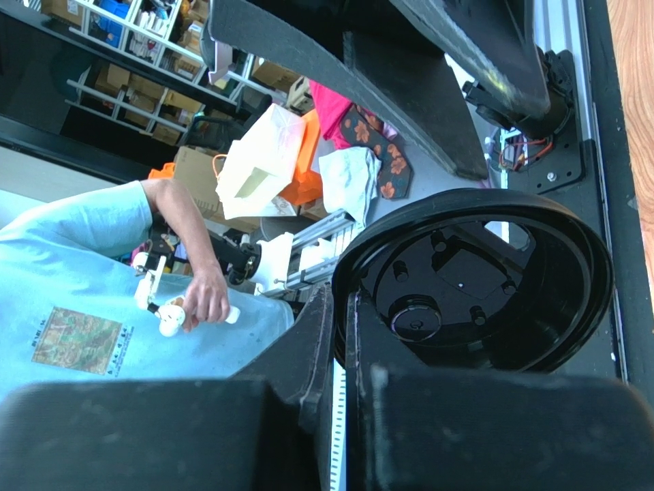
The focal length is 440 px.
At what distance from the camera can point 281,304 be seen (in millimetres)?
1034

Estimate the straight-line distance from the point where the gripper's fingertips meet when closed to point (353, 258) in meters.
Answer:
0.019

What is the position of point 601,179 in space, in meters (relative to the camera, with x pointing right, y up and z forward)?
(0.319, 0.076, 0.495)

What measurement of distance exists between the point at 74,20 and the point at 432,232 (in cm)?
464.6

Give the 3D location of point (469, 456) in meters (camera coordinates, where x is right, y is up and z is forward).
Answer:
(0.010, -0.015, 0.030)

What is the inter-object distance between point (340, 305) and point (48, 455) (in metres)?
0.108

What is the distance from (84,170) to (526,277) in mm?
4195

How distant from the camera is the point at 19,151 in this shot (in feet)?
11.632

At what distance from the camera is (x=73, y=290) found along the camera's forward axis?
30.58 inches

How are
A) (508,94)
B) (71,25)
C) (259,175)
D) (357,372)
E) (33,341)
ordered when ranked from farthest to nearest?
(71,25) > (259,175) > (33,341) > (508,94) > (357,372)

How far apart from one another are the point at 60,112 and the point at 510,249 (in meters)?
4.920

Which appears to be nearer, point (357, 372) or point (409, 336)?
point (357, 372)

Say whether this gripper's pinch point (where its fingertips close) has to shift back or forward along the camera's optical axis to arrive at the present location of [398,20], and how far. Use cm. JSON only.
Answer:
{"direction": "forward", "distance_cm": 2.6}

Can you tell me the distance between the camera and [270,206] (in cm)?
135.7

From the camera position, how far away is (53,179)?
3.697 m

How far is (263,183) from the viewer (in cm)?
127.6

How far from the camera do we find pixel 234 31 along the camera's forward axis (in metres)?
0.172

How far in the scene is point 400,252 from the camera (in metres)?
0.145

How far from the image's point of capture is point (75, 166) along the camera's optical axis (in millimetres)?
3693

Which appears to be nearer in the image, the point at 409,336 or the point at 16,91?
the point at 409,336

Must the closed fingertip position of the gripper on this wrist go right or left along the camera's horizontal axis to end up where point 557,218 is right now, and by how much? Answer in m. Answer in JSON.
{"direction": "right", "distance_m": 0.065}

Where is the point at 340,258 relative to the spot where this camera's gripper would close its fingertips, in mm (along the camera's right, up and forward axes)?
(0, 12, -12)

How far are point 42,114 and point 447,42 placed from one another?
16.011ft

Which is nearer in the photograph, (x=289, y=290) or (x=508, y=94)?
(x=508, y=94)

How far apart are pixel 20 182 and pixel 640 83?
4299 mm

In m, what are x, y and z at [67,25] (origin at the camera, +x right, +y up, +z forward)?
(-2.257, 1.910, 3.848)

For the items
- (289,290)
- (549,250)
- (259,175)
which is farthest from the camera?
(259,175)
